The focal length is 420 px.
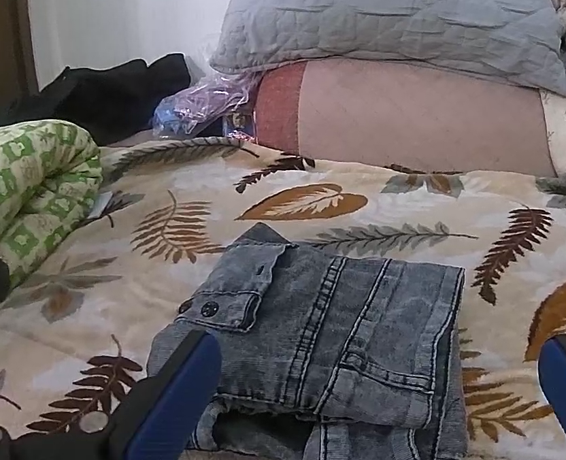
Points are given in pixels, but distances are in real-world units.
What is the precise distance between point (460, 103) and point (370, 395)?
51.9 centimetres

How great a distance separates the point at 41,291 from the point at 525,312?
0.545 m

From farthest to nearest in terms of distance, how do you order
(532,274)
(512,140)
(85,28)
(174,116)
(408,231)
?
(85,28), (174,116), (512,140), (408,231), (532,274)

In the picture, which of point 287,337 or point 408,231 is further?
point 408,231

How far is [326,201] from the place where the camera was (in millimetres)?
592

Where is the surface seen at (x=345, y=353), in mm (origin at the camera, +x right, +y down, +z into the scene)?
(41, 86, 281)

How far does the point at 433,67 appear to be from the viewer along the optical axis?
2.020 feet

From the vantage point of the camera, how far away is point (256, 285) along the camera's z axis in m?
0.318

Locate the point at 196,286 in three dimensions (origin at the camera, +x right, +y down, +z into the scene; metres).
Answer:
(-0.096, 0.061, 0.450)

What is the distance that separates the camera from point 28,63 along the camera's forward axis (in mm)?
1045

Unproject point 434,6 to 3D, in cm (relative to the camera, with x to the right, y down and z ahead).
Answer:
(21.8, -34.6, 54.8)

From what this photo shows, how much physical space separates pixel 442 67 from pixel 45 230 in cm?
64.9

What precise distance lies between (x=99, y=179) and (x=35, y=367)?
34.3 centimetres

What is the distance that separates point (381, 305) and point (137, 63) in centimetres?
85.3

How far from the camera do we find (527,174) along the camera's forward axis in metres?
0.586

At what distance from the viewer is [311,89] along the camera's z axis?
0.681 meters

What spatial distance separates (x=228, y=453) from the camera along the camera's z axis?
0.275m

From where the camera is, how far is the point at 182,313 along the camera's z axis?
31.6cm

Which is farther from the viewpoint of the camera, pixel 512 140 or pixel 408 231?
pixel 512 140

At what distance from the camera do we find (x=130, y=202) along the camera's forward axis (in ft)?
2.031

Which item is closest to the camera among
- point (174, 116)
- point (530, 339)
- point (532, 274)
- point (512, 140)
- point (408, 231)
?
point (530, 339)

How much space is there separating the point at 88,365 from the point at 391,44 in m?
0.603

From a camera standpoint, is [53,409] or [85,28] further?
[85,28]
